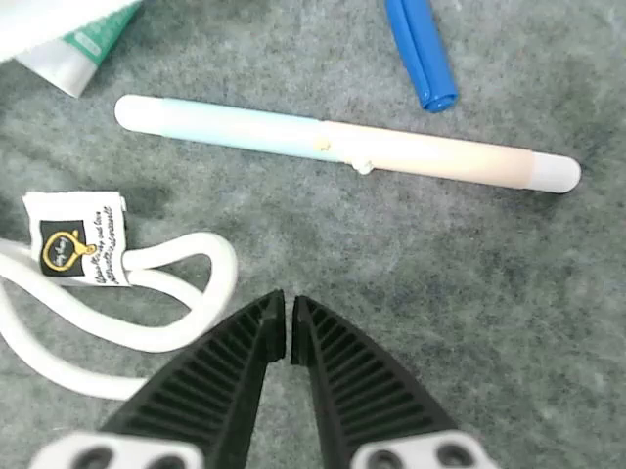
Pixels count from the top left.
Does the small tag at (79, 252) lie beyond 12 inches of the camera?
No
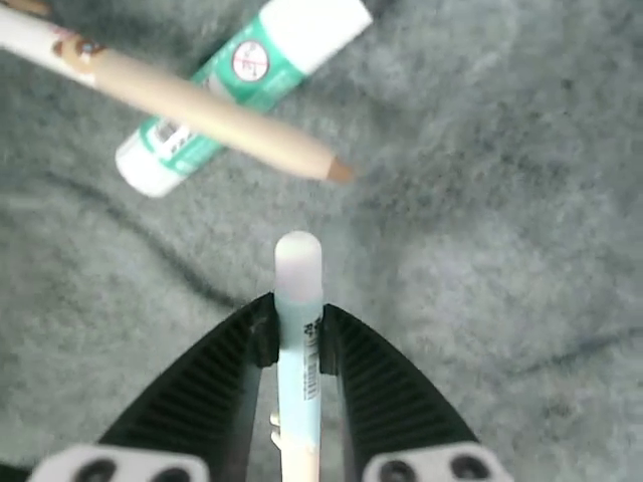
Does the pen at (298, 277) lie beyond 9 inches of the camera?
No
